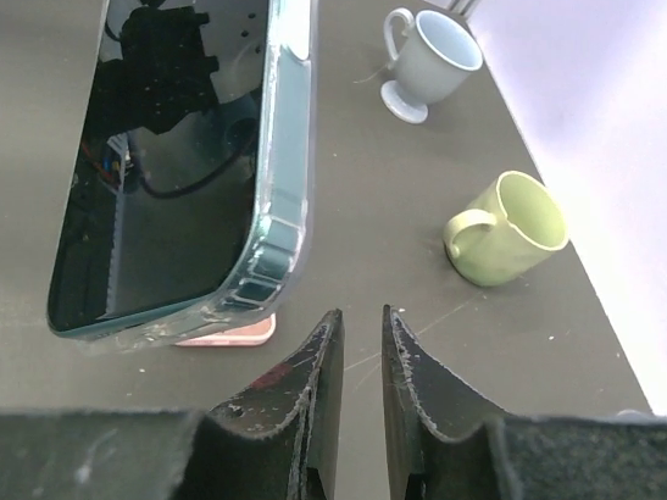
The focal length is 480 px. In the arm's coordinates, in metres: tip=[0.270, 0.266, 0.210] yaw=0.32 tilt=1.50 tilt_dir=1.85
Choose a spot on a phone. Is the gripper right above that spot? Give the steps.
Phone: at (187, 223)
Where the gripper would land: (200, 453)
Offset right in the picture ≈ -0.060 m
Offset up in the picture ≈ -0.016 m (measured in the arm's xy plane; from this camera angle, the point appears above the landing spot)
Picture right, in the arm's axes = (cos(yaw), sin(yaw)) = (cos(0.32), sin(0.32)) = (0.949, 0.315)
Picture up, in the arm's axes = (-sin(yaw), cos(yaw)) = (-0.315, 0.949)
Move = offset right × picture right + offset up × picture up = -0.060 × (0.949, 0.315) + (-0.016) × (-0.315, 0.949) = (-0.052, -0.034) m
Goal = tip + move = (0.270, 0.266) + (-0.052, -0.034) = (0.218, 0.232) m
Distance to move = √((-0.052)² + (-0.034)²) = 0.062 m
Lined up (within 0.02 m)? 0.062 ≥ 0.02, so no
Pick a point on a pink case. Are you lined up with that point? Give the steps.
Pink case: at (257, 334)
Where the gripper would land: (200, 453)
Offset right in the picture ≈ 0.021 m
Offset up in the picture ≈ 0.080 m
Picture right, in the arm's axes = (cos(yaw), sin(yaw)) = (cos(0.32), sin(0.32)) = (0.949, 0.315)
Picture up, in the arm's axes = (-sin(yaw), cos(yaw)) = (-0.315, 0.949)
Move = offset right × picture right + offset up × picture up = 0.021 × (0.949, 0.315) + 0.080 × (-0.315, 0.949) = (-0.005, 0.083) m
Goal = tip + move = (0.270, 0.266) + (-0.005, 0.083) = (0.265, 0.349) m
Distance to move = √((-0.005)² + 0.083²) = 0.083 m
Lined up (within 0.02 m)? 0.083 ≥ 0.02, so no
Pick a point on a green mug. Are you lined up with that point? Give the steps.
Green mug: at (512, 227)
Where the gripper would land: (200, 453)
Offset right in the picture ≈ 0.201 m
Offset up in the picture ≈ 0.188 m
Picture right, in the arm's axes = (cos(yaw), sin(yaw)) = (cos(0.32), sin(0.32)) = (0.949, 0.315)
Picture up, in the arm's axes = (-sin(yaw), cos(yaw)) = (-0.315, 0.949)
Move = offset right × picture right + offset up × picture up = 0.201 × (0.949, 0.315) + 0.188 × (-0.315, 0.949) = (0.132, 0.242) m
Goal = tip + move = (0.270, 0.266) + (0.132, 0.242) = (0.402, 0.508) m
Distance to move = √(0.132² + 0.242²) = 0.276 m
Lined up (within 0.02 m)? 0.276 ≥ 0.02, so no
